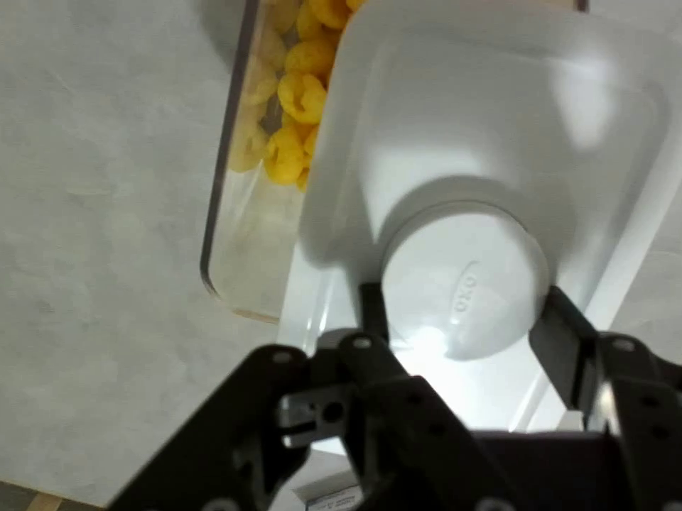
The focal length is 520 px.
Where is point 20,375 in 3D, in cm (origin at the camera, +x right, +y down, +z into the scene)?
(-27.3, 10.3, 46.3)

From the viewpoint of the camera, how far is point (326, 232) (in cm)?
16.5

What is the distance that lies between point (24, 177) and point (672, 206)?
0.448 meters

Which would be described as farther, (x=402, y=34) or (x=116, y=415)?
(x=116, y=415)

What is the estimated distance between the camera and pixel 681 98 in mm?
140

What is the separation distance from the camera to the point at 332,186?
0.159 metres

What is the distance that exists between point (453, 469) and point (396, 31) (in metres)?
0.112

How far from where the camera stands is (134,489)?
0.083 meters

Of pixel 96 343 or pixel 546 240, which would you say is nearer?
pixel 546 240

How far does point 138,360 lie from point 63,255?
0.352 ft

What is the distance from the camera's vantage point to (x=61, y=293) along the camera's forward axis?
416mm

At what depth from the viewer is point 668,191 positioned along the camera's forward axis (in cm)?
15.0

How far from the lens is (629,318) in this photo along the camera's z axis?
0.408 m

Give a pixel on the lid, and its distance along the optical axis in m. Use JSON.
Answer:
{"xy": [482, 160], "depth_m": 0.153}

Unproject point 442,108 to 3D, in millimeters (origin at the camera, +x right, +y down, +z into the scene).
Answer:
(29, -42, 148)

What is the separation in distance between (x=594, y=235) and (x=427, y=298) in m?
0.057

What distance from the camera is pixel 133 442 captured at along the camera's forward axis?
504 millimetres
